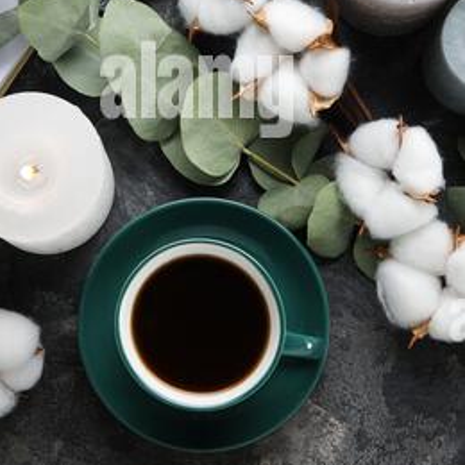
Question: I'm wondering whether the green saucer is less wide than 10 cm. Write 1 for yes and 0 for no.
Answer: 0

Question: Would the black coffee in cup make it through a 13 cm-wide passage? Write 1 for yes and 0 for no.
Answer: 1

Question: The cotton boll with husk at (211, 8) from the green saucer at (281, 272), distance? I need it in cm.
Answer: The cotton boll with husk at (211, 8) and the green saucer at (281, 272) sit about 15.5 cm from each other.

